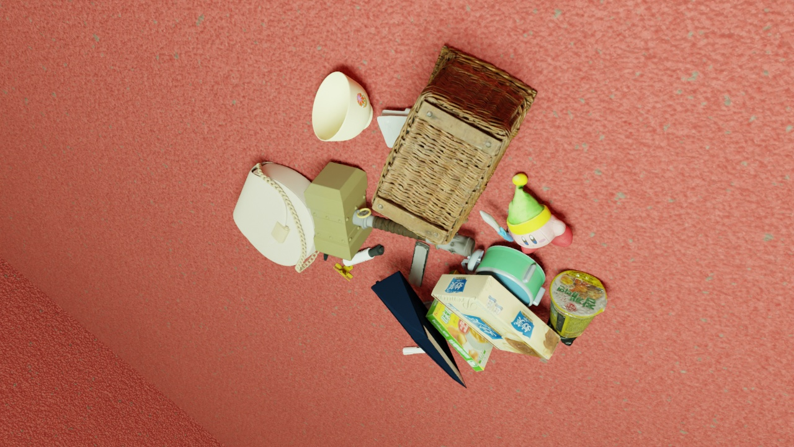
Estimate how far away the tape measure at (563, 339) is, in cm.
112.7
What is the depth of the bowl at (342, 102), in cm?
98.6
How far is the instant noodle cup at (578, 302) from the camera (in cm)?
105.0
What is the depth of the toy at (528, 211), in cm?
97.6
